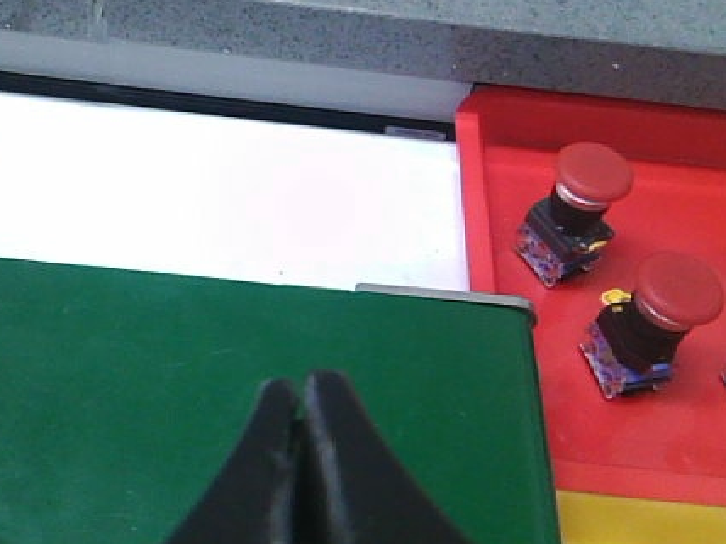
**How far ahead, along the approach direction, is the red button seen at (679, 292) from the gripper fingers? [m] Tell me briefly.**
The red button seen at (679, 292): 0.23 metres.

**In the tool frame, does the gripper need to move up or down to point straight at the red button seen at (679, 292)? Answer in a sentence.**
Go down.

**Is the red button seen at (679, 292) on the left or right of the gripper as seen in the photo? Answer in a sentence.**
Pretty sure it's right.

